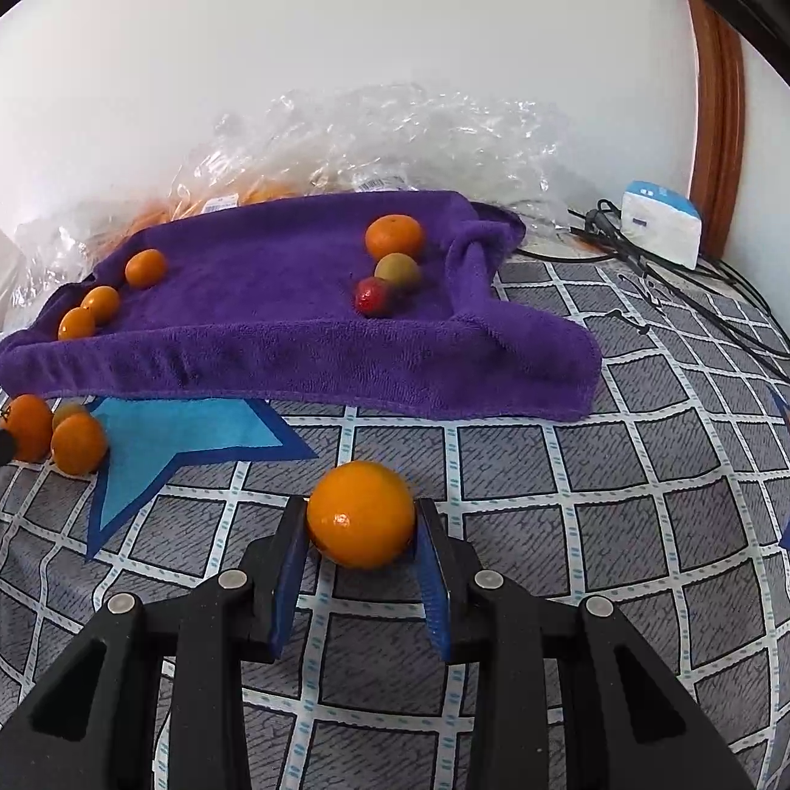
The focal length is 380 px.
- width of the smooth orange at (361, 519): 3 cm
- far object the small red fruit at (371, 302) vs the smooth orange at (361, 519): The small red fruit
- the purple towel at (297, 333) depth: 15 cm
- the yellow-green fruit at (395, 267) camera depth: 20 cm
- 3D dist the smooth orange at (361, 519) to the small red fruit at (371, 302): 13 cm
